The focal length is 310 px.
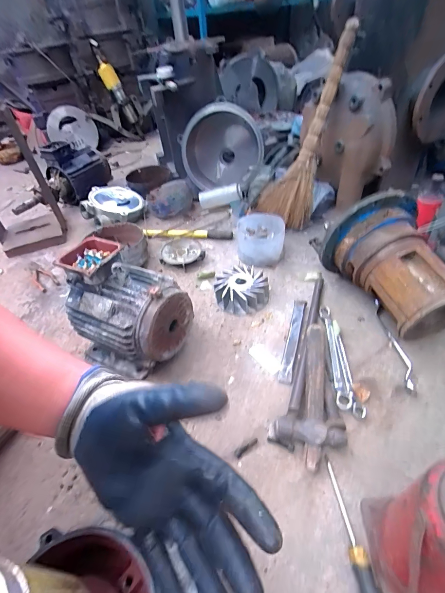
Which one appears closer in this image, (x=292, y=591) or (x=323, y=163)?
(x=292, y=591)

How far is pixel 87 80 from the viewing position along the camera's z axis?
7.506 ft

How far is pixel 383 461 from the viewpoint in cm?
51.1

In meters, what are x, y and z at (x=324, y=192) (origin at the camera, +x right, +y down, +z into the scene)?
(0.351, -0.357, 1.065)

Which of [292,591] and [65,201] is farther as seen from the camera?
[65,201]

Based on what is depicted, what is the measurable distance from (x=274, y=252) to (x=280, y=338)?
0.970 ft

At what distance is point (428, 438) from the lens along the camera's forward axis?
1.760 feet

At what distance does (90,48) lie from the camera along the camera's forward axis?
6.378 feet

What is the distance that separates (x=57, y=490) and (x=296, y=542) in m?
0.401

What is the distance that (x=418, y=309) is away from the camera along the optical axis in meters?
0.594

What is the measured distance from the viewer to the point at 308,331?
2.217 ft

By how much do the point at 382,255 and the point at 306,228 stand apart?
1.368 ft

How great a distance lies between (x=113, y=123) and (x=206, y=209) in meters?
1.309

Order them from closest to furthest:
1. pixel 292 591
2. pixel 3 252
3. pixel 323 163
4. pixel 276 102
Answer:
1. pixel 292 591
2. pixel 323 163
3. pixel 3 252
4. pixel 276 102

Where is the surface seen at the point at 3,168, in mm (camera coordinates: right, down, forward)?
(-1428, -837, 2022)

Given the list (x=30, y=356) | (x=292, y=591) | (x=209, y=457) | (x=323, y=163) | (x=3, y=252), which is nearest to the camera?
(x=209, y=457)

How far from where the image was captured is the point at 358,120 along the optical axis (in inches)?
34.80

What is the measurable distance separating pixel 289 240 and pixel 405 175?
19.80 inches

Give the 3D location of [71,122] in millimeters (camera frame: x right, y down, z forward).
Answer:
(-931, -1072, 1909)

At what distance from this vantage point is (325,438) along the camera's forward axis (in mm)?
520

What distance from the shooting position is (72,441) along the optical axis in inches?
10.67

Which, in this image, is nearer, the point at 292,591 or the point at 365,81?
the point at 292,591

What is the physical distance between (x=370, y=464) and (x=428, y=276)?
37.1 cm
